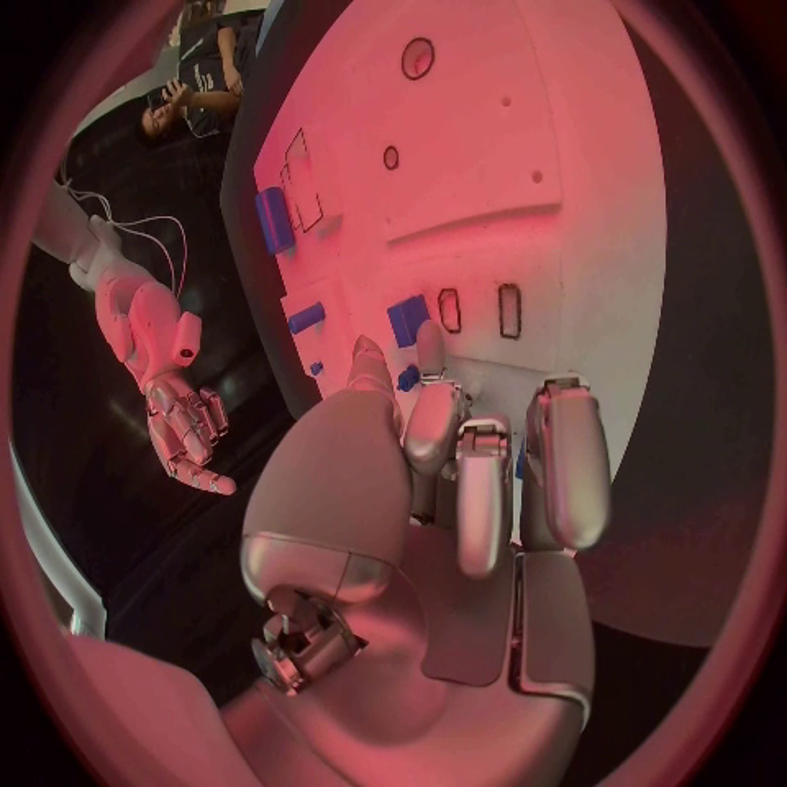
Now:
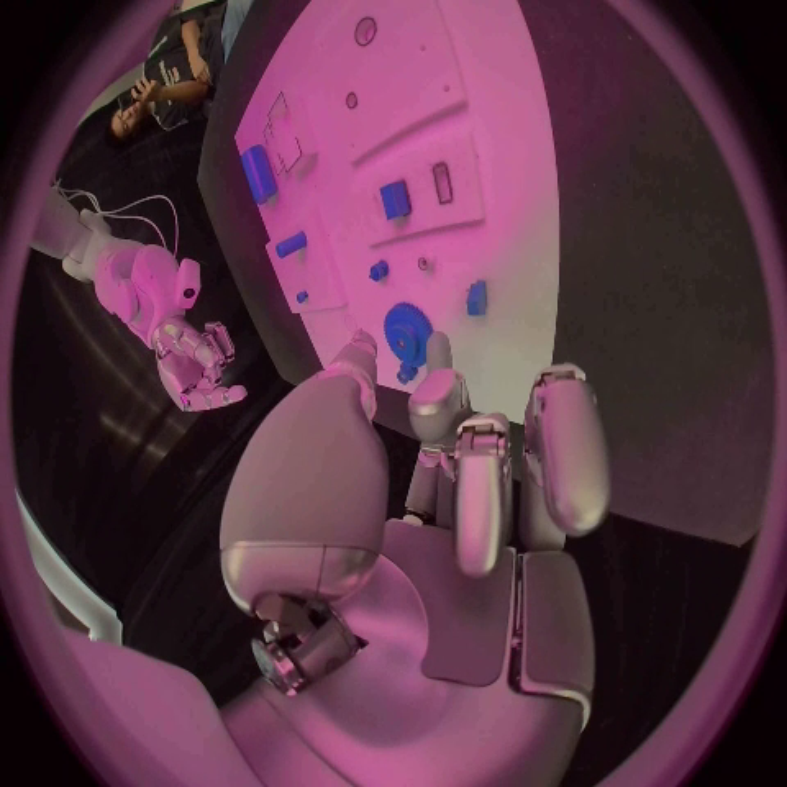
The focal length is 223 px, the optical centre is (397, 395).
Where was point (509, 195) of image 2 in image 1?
[591, 348]
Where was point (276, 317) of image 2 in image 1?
[289, 366]
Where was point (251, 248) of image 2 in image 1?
[267, 291]
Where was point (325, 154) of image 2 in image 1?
[352, 219]
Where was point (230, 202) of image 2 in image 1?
[248, 235]
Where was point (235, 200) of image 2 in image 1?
[253, 236]
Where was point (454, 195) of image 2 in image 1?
[523, 332]
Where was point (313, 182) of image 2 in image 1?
[337, 249]
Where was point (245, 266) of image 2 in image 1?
[260, 305]
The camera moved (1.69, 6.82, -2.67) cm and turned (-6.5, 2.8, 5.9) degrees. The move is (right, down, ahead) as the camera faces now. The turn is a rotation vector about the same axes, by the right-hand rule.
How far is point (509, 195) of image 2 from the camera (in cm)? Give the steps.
Match in image 1: (591, 348)
Lens distortion: too large to triangulate
Depth: about 11.5 cm
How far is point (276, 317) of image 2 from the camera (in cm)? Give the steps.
Match in image 1: (289, 366)
Lens distortion: too large to triangulate
Depth: about 44.8 cm
